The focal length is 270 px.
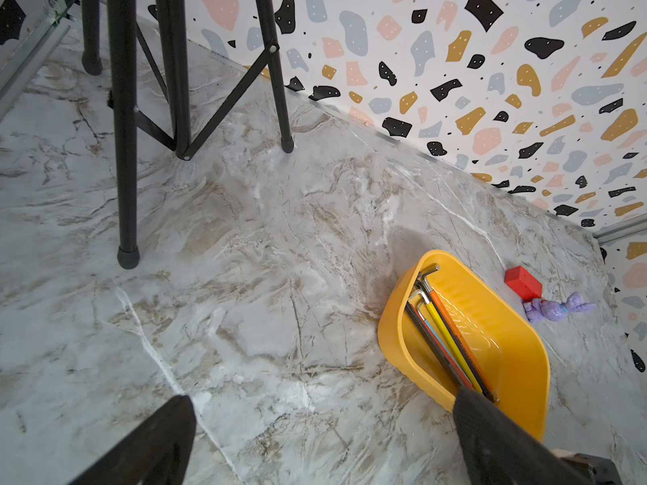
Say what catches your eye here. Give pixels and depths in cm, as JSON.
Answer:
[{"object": "box", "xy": [500, 336], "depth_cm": 41.1}]

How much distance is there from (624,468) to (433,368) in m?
0.43

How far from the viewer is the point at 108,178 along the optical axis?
12.01 inches

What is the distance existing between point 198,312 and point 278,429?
0.469 ft

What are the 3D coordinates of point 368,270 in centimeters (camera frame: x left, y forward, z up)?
(-6.4, 39.1, -4.0)

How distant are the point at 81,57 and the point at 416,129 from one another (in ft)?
1.66

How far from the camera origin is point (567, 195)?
614mm

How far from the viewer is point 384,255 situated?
0.41 meters

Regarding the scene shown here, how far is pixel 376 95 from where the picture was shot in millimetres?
475

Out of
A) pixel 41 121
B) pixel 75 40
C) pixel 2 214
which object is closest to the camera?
pixel 2 214

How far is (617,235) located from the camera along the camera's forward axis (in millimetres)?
673

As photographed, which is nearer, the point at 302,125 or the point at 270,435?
the point at 270,435

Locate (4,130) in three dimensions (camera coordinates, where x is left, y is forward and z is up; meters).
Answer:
(0.325, 0.284, 0.107)

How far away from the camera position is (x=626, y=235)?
0.66m

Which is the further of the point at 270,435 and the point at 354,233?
the point at 354,233

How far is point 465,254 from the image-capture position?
0.48 metres

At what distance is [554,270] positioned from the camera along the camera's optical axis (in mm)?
566

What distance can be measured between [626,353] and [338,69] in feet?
2.59
